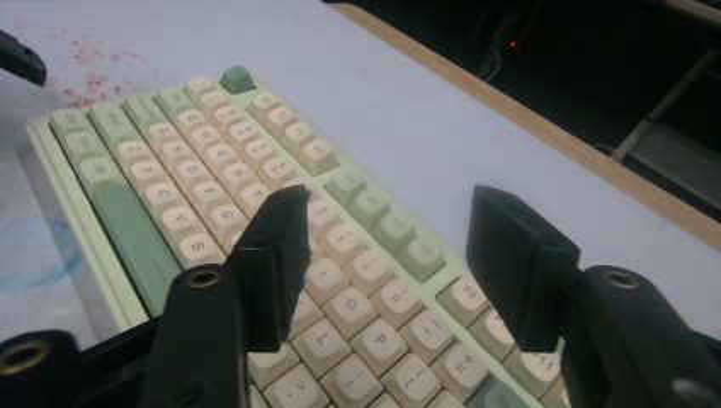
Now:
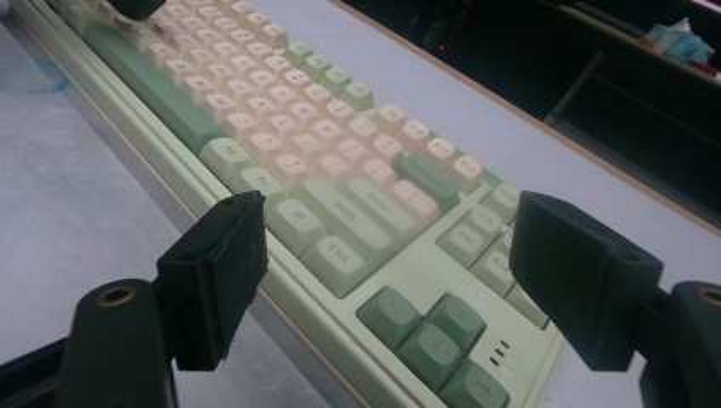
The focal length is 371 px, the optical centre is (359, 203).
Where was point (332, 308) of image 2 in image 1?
out of view
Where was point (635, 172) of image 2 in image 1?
out of view
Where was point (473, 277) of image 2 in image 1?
out of view
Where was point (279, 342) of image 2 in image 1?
out of view
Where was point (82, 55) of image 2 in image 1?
[88, 234]
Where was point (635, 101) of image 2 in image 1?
out of view
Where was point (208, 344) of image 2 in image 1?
on the gripper
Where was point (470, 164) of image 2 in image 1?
hidden
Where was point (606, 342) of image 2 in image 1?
on the gripper
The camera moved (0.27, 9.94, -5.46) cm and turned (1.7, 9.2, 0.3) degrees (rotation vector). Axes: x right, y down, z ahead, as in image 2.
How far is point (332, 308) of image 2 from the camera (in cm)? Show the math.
Match in image 1: out of view, so can't triangulate
Depth ≈ 13.4 cm
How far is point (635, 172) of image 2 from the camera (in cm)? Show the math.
Match in image 1: out of view, so can't triangulate
Depth ≈ 139.2 cm
